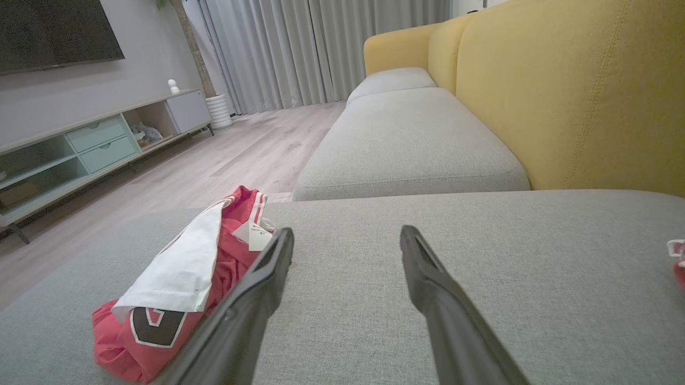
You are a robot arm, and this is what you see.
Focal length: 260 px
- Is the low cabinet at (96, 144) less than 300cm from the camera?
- yes
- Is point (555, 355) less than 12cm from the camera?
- no
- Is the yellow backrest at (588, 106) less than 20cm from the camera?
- no
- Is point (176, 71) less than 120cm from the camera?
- no
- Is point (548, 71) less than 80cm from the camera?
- yes
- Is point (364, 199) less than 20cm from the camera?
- no
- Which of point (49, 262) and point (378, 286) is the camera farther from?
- point (49, 262)
